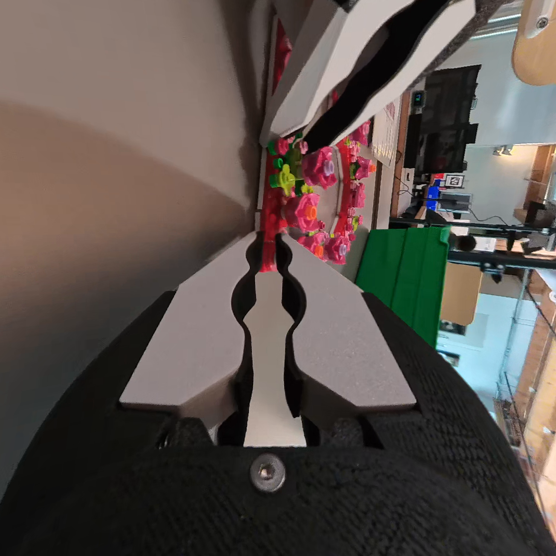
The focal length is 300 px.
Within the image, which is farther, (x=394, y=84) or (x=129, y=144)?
(x=394, y=84)

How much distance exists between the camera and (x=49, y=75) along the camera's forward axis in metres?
0.07

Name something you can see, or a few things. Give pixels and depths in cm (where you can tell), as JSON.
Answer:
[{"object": "square black-and-white marker tag", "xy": [454, 180]}, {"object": "small lit display", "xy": [417, 98], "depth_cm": 147.5}, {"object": "white sheet", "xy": [388, 131]}, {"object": "green bin", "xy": [402, 275], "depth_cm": 38.5}, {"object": "flowered lego wreath", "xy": [316, 197], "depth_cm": 15.5}]

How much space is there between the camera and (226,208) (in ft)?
0.45

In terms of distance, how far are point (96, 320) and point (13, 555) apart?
57 mm

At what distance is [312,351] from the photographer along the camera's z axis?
78 millimetres

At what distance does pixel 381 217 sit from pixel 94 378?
52.4 cm

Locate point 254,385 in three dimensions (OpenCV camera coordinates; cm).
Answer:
(-1.5, 6.7, 19.3)

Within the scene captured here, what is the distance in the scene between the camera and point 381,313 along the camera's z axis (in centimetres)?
8.9

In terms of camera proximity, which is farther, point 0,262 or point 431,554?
point 0,262

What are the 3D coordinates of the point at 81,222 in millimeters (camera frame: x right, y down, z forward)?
(-55, -16, 82)

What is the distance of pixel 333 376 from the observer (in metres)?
0.07

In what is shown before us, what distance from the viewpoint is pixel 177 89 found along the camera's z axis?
4.05 inches

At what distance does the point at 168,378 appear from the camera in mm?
70

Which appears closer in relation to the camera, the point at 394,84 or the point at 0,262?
the point at 0,262

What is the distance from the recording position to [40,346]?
0.08 meters

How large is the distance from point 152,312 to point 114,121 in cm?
5.7
